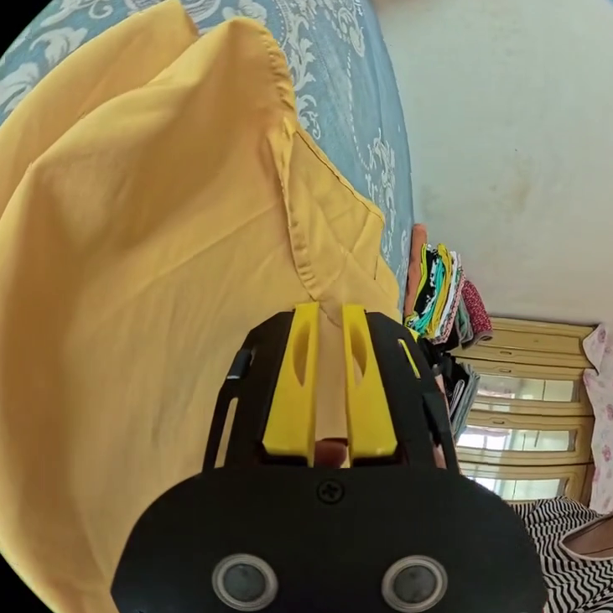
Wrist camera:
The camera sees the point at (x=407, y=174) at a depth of 0.687 m.
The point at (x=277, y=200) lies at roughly 0.140 m from the camera.
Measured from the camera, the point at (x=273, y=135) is 0.123 m away.
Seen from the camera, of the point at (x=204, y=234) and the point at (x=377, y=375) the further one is the point at (x=204, y=234).
